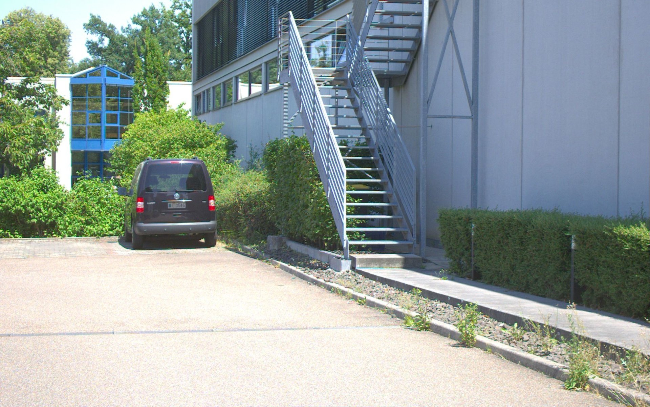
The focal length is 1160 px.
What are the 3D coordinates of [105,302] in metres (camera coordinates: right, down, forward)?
(-2.77, 1.30, 14.78)

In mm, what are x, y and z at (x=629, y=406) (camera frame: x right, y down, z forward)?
(2064, 1383, 7797)

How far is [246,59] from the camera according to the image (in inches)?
1603

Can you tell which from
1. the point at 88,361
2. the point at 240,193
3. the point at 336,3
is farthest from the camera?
the point at 336,3

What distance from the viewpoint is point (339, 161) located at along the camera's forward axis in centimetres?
1809

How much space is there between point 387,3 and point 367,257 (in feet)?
17.1

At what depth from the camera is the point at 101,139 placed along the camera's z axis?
7416 centimetres

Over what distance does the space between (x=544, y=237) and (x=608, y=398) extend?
16.3 feet

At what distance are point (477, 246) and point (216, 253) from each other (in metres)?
8.29

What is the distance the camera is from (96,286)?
17002 millimetres

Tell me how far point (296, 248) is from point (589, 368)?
12.8 m

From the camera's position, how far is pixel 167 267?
775 inches

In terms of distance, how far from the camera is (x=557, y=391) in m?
8.69

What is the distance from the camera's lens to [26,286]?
56.0 feet

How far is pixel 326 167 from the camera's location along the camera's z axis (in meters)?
19.2

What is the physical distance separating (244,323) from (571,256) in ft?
11.7

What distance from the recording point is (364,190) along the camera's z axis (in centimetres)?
1921

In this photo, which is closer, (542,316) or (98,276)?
(542,316)

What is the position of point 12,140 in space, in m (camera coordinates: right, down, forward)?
(-7.84, -1.48, 29.26)

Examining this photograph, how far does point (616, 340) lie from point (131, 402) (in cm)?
406

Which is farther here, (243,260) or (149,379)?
(243,260)

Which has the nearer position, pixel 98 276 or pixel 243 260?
pixel 98 276

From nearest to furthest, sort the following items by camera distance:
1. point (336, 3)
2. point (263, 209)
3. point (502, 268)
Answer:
point (502, 268), point (263, 209), point (336, 3)
